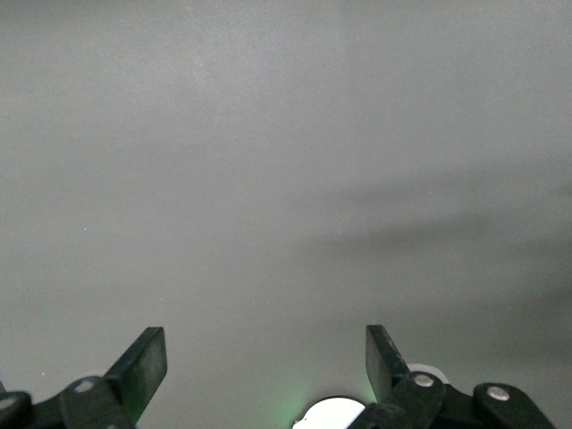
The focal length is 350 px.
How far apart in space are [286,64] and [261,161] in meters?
0.15

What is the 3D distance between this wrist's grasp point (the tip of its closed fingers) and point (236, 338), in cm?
51.6

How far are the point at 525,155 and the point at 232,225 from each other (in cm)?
47.3

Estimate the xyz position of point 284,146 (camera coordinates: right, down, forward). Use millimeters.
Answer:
(-6, -112, 539)

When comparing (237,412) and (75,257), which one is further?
(237,412)

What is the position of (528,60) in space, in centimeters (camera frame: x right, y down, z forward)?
(34.1, -22.5, 48.8)

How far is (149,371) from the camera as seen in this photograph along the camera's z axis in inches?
5.28

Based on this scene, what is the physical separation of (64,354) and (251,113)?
0.59 m

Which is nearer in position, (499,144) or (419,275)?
(499,144)

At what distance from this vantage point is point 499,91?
50.2cm

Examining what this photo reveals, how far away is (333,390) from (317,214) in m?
0.36

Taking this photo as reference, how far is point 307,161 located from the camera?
54.4 centimetres

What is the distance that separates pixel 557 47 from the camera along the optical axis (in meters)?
0.48

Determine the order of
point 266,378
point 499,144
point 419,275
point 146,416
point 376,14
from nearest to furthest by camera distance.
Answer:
point 376,14
point 499,144
point 419,275
point 266,378
point 146,416

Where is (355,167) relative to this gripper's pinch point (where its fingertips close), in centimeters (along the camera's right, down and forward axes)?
(11.5, -14.2, 38.0)

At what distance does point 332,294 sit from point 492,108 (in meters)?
0.39

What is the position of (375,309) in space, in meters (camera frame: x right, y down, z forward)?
(0.155, 0.163, 0.616)

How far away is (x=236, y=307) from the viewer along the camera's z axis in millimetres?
627

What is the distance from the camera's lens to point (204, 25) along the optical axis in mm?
493

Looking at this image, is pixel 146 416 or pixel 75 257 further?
pixel 146 416

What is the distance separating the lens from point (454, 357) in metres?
0.64

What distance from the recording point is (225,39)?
498 millimetres

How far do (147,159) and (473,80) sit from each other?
50.8 centimetres

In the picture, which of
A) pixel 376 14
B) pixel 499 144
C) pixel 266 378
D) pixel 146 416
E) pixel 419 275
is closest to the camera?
pixel 376 14

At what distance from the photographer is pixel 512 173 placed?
0.54 metres

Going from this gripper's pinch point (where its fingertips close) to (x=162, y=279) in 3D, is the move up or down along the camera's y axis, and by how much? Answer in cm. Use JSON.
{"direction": "down", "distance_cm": 4.7}

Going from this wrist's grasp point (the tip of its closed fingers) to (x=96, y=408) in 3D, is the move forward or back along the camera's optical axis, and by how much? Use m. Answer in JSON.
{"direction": "back", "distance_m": 0.072}
